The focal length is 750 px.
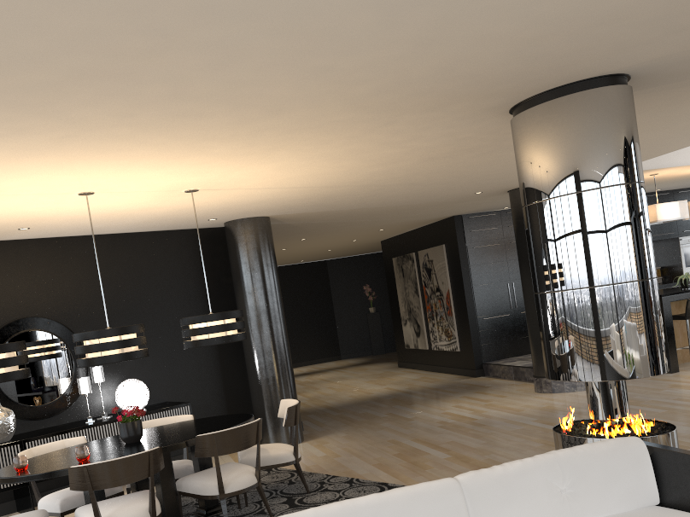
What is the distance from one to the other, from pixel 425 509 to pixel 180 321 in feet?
12.2

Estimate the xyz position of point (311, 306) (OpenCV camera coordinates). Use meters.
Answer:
(-0.90, 1.30, 20.20)

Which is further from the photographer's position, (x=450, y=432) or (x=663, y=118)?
(x=450, y=432)

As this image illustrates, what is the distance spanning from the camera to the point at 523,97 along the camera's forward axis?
488cm

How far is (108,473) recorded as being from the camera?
4.97 metres

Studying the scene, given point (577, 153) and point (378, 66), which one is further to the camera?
point (577, 153)

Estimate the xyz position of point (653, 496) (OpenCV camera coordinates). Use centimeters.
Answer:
(143, 110, 336)

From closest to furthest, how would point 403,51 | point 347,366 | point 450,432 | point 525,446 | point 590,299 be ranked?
point 403,51 < point 590,299 < point 525,446 < point 450,432 < point 347,366

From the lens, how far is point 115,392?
7905 millimetres

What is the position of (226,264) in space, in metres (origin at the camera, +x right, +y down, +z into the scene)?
(-1.46, 0.08, 9.40)

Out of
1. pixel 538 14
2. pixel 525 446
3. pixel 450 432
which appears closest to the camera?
pixel 538 14

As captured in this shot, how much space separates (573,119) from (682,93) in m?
1.34

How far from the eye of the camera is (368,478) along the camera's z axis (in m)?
6.66

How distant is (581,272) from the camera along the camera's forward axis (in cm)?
466

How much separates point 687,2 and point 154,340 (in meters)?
6.72

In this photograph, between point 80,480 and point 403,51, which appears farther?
point 80,480

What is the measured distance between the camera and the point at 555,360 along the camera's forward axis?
4892 millimetres

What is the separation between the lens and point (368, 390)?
42.4 feet

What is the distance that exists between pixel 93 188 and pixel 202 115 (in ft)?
6.51

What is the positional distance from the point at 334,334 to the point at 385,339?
140 centimetres

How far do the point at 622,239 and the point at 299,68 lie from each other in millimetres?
2237

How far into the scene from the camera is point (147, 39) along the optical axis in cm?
301

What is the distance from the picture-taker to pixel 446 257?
13.1m
